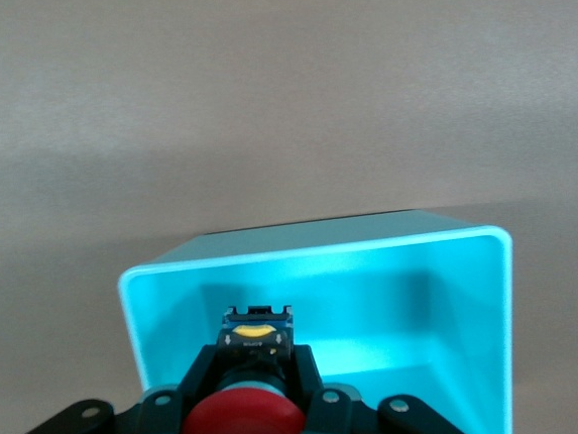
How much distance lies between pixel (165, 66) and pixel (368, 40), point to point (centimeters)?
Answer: Somewhere around 10.0 cm.
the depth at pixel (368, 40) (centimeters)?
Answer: Approximately 18.9 cm.
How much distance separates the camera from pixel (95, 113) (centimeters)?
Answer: Maybe 19.7 cm.
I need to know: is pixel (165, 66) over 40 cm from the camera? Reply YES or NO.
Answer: NO
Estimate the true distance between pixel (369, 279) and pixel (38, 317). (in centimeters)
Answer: Around 19.0 cm, point to point.
